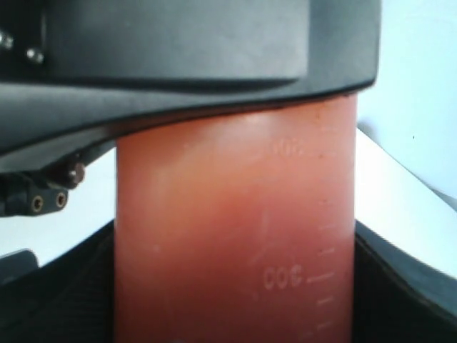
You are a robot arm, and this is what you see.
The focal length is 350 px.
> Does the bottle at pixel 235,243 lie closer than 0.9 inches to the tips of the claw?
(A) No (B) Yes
(A) No
